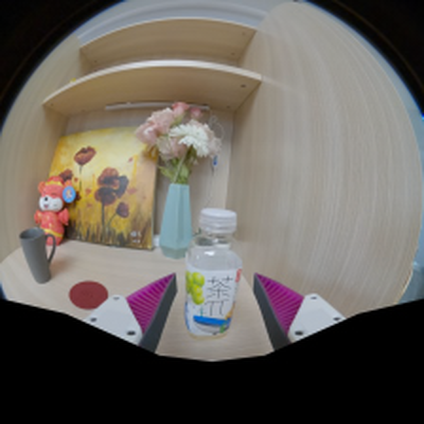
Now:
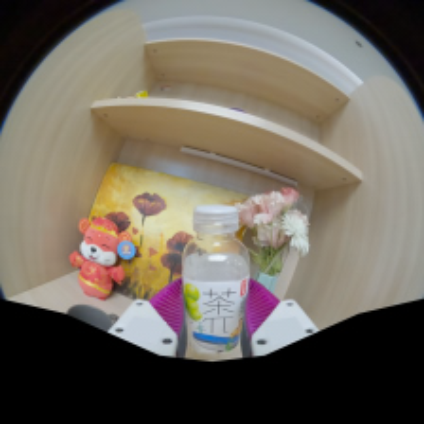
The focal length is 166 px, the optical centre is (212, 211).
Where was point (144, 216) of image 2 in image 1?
[81, 166]
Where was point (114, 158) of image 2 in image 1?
[62, 133]
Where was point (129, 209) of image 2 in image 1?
[72, 164]
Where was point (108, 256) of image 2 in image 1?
[56, 201]
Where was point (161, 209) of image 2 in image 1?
[93, 155]
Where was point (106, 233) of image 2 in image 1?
[55, 185]
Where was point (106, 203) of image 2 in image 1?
[57, 167]
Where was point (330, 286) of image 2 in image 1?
[250, 188]
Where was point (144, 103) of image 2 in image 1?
[71, 85]
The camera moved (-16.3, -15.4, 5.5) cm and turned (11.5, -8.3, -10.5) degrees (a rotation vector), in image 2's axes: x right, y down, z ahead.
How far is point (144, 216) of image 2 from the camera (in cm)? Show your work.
Match in image 1: (81, 166)
Lens distortion: too large to triangulate
Depth ≈ 46.0 cm
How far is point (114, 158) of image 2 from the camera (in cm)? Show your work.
Match in image 1: (62, 133)
Lens distortion: too large to triangulate
Depth ≈ 50.7 cm
